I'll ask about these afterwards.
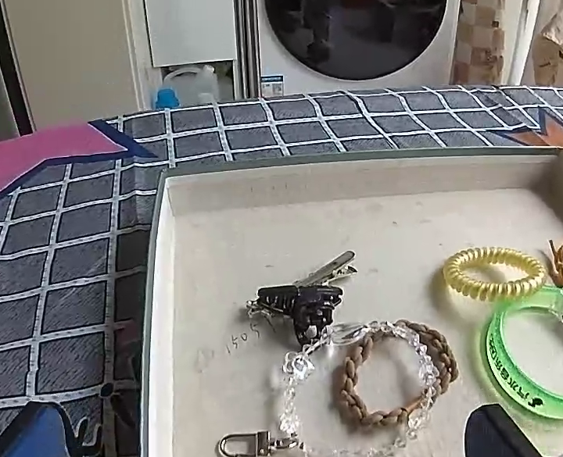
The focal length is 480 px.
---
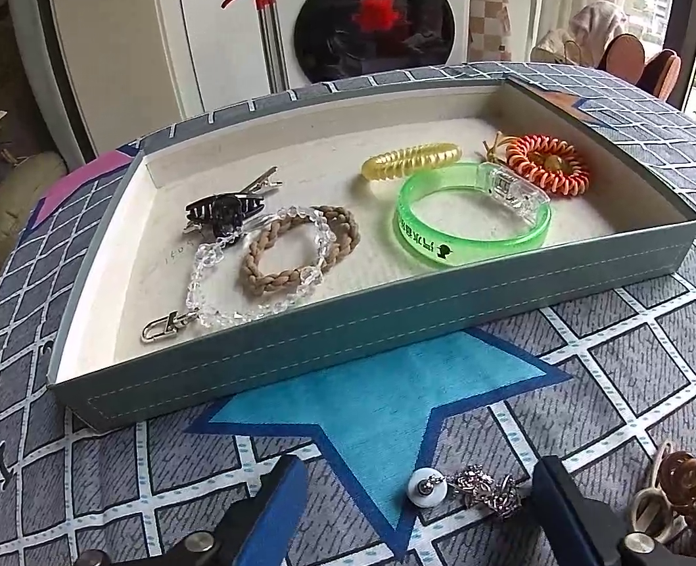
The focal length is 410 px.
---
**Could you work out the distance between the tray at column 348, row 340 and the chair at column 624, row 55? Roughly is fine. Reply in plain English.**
distance from the tray at column 348, row 340 to the chair at column 624, row 55 is roughly 100 centimetres

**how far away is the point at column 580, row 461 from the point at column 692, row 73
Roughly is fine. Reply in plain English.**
The real-world distance between the point at column 692, row 73 and the point at column 580, row 461 is approximately 134 centimetres.

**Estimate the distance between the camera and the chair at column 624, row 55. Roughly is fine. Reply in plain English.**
The distance between the lens and the chair at column 624, row 55 is 68 centimetres.

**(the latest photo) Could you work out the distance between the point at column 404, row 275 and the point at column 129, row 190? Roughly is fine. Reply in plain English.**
The 3D distance between the point at column 404, row 275 and the point at column 129, row 190 comes to 19 centimetres.

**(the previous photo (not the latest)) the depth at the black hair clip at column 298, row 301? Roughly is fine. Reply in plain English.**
The black hair clip at column 298, row 301 lies at roughly 22 centimetres from the camera.

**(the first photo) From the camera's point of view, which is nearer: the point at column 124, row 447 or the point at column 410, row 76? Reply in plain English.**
Of the point at column 124, row 447 and the point at column 410, row 76, the shallower in depth is the point at column 124, row 447.

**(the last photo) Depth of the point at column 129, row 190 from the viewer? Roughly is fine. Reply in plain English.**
In camera coordinates, the point at column 129, row 190 has a depth of 24 centimetres.

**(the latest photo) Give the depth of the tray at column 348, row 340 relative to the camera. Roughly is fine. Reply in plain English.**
The tray at column 348, row 340 lies at roughly 14 centimetres from the camera.

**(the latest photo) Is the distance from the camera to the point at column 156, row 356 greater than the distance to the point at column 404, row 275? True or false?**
false

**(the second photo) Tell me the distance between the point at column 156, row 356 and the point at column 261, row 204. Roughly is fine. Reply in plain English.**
Straight-line distance, the point at column 156, row 356 to the point at column 261, row 204: 13 centimetres.

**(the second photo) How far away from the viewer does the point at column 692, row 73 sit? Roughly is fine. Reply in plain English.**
The z-distance from the camera to the point at column 692, row 73 is 77 centimetres.

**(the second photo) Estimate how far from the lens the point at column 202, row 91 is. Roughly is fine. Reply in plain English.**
In camera coordinates, the point at column 202, row 91 has a depth of 115 centimetres.

